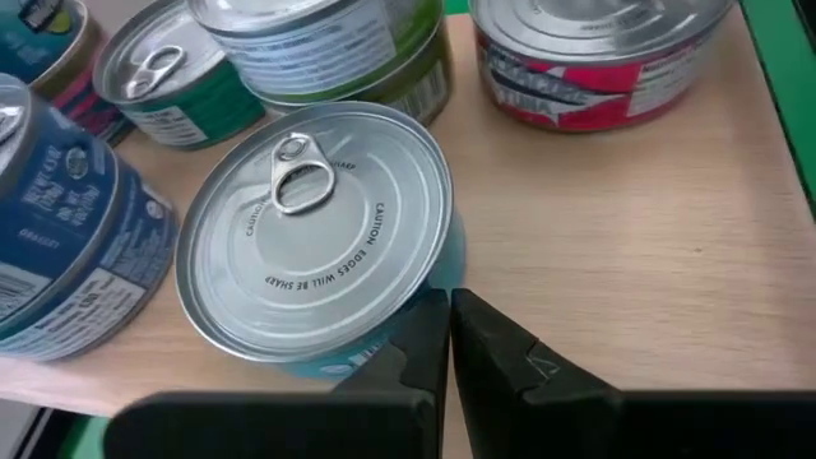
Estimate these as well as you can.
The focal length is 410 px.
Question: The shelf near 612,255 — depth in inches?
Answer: The z-distance from the camera to the shelf near 612,255 is 4.9 in.

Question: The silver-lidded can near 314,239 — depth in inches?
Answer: The z-distance from the camera to the silver-lidded can near 314,239 is 4.5 in.

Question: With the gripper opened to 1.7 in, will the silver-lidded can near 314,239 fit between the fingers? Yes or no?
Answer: No

